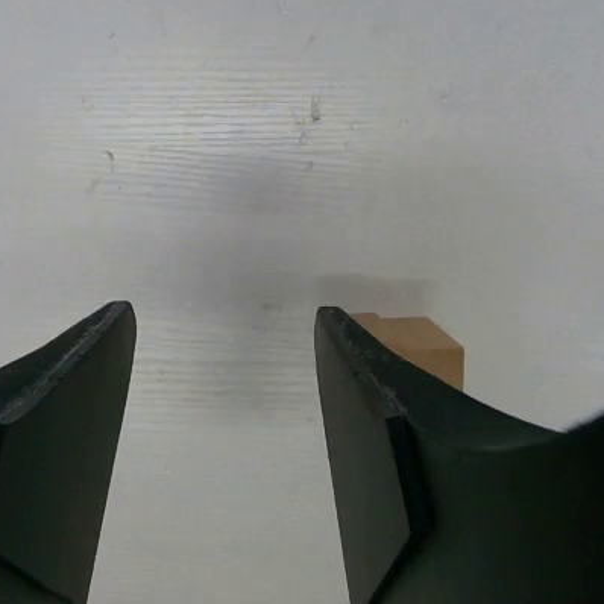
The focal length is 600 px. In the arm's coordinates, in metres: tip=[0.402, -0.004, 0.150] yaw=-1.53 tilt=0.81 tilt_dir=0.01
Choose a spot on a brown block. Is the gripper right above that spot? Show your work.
Brown block: at (415, 339)
Where the gripper would land: (226, 265)
Error right in the picture ≈ 0.079 m
Error up in the picture ≈ -0.028 m
Picture right, in the arm's axes = (cos(yaw), sin(yaw)) = (cos(-1.53), sin(-1.53)) = (0.041, -0.999)
Picture up, in the arm's axes = (-sin(yaw), cos(yaw)) = (0.999, 0.041)
Move = error right · picture right + error up · picture up = 0.079 · (0.041, -0.999) + (-0.028) · (0.999, 0.041) = (-0.025, -0.080) m
Goal = tip + move = (0.402, -0.004) + (-0.025, -0.080) = (0.377, -0.084) m
Length of the move = √((-0.025)² + (-0.080)²) = 0.084 m
Lined up (within 0.02 m)? 0.084 ≥ 0.02, so no
